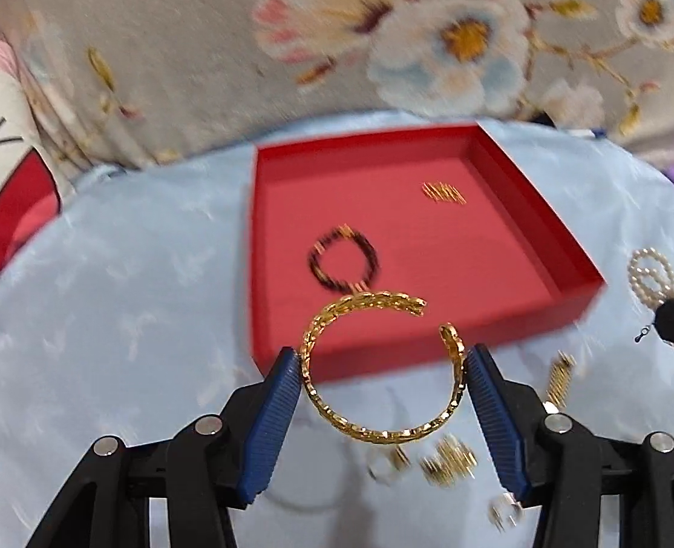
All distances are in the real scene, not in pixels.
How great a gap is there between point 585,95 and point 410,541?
1.995ft

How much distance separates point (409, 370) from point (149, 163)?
476 mm

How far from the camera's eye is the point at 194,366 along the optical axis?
252 millimetres

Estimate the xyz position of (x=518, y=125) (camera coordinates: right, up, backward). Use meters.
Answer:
(0.268, 0.223, -0.476)

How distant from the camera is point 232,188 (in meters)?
0.408

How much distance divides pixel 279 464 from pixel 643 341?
29.5 cm

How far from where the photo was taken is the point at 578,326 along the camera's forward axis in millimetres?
253

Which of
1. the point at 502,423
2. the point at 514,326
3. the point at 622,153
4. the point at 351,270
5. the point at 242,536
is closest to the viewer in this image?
the point at 502,423

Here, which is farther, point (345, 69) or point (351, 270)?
point (345, 69)

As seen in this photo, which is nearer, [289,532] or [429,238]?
[289,532]

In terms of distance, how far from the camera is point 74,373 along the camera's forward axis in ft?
0.798

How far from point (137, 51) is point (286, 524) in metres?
0.505

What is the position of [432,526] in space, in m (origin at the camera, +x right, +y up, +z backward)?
(0.047, -0.139, -0.164)

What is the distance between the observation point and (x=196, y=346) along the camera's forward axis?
0.870ft

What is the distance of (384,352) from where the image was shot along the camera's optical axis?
21.5 cm

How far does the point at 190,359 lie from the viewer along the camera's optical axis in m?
0.257

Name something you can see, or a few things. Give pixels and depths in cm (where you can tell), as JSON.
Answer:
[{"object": "shallow red cardboard tray", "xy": [581, 297], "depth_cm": 21.5}, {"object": "open gold chain-link bangle", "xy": [380, 364]}, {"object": "pale blue palm-print cloth", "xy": [109, 345], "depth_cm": 26.6}, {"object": "dark beaded bracelet", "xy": [344, 257]}]

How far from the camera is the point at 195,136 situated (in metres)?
0.474
